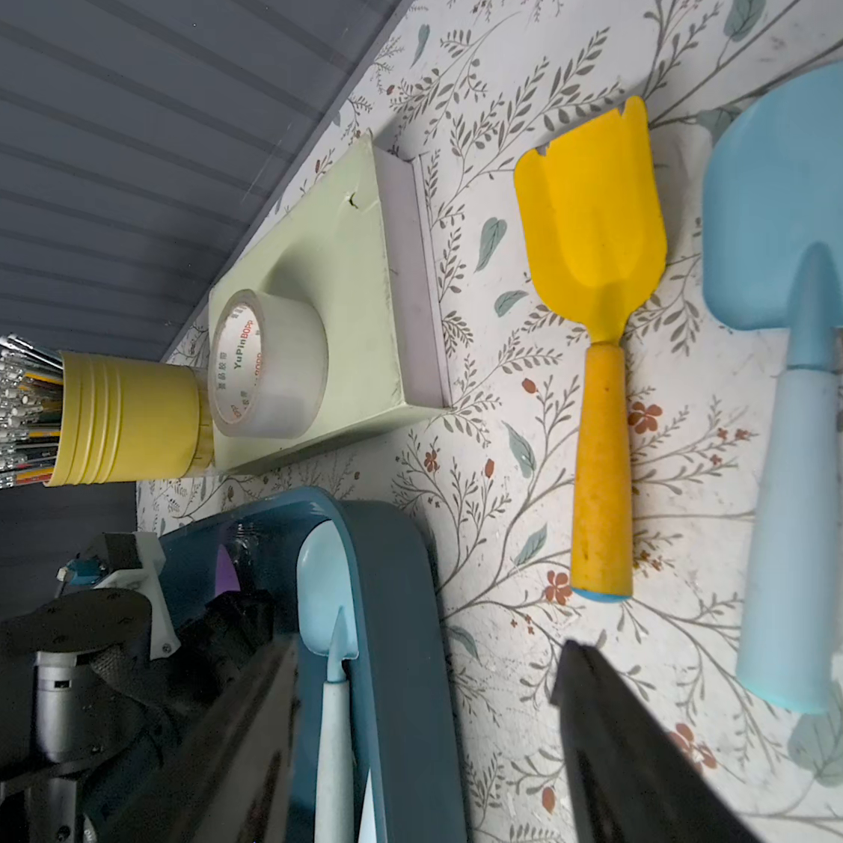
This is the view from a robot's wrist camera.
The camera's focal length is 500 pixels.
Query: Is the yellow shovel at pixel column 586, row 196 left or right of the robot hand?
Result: Going by the photo, right.
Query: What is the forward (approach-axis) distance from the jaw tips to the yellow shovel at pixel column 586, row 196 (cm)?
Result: 19.3 centimetres or so.
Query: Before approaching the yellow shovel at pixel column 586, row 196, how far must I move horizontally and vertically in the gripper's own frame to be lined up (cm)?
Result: Move 7.2 centimetres right and 5.6 centimetres up.
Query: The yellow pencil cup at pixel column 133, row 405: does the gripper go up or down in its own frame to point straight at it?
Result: It's down.
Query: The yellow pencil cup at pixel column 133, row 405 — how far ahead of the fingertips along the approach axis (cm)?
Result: Looks like 32.7 centimetres.
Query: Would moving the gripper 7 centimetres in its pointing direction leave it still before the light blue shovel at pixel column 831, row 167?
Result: yes
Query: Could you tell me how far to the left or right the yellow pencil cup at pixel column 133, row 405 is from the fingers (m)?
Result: From here, 0.269 metres left.
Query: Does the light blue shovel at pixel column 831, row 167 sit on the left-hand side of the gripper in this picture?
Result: no
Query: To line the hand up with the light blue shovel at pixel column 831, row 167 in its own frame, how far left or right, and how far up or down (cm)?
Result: You'd move 13.8 centimetres right and 7.3 centimetres up.
